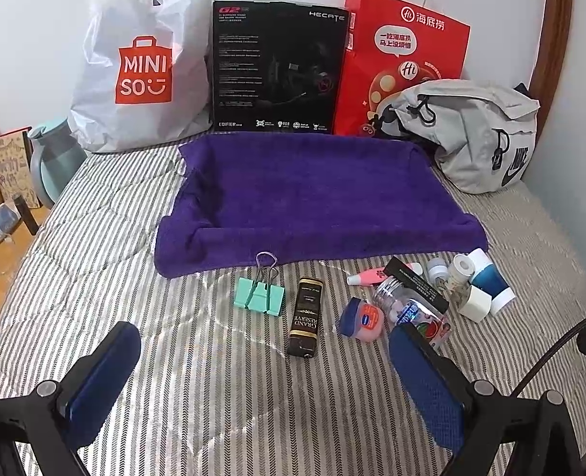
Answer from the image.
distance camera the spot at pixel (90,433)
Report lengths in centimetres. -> 5.6 centimetres
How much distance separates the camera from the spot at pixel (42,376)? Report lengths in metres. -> 0.173 metres
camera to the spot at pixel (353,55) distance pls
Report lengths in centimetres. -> 40.2 centimetres
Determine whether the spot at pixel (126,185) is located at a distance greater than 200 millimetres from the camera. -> Yes
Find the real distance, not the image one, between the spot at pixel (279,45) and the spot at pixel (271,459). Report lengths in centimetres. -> 51.0 centimetres
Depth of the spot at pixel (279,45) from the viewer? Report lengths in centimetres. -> 39.3 centimetres
